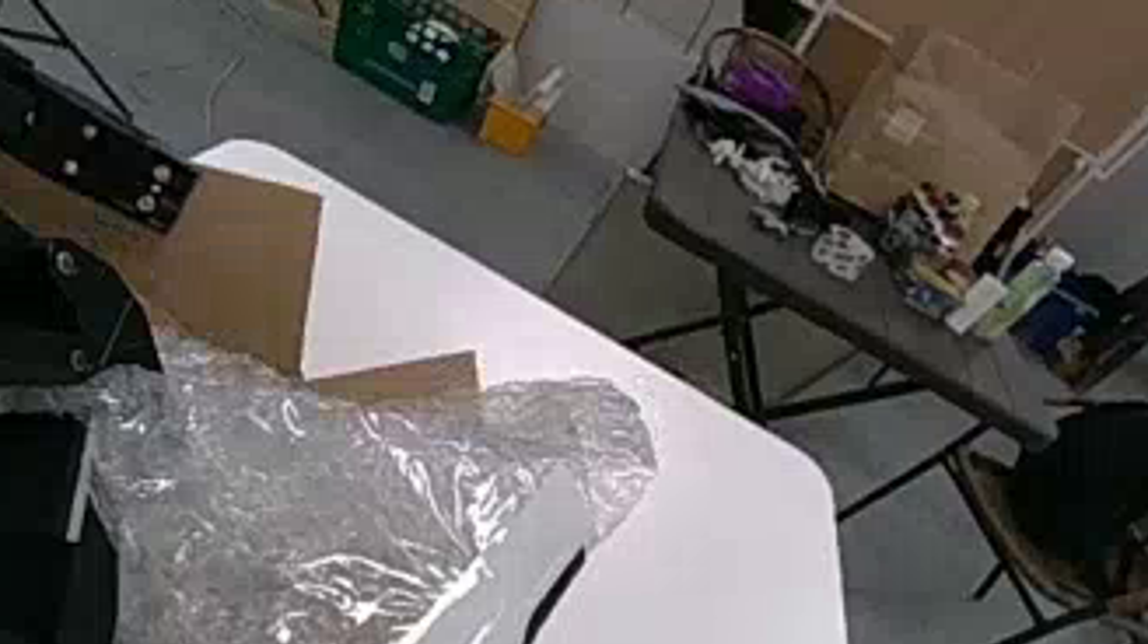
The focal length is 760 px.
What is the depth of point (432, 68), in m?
2.951
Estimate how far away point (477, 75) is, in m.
3.069
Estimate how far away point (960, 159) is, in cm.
150.1
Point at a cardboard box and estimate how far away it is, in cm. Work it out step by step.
Pixel: (950, 124)
Opposite edges: (859, 94), (1027, 188)
Apparent size = sqrt((1027 - 859)^2 + (188 - 94)^2) = 193 px
Actual size ≈ 37.9 cm
Depth = focal length * actual size / apparent size = 760 * 37.9 / 193 = 149.2 cm
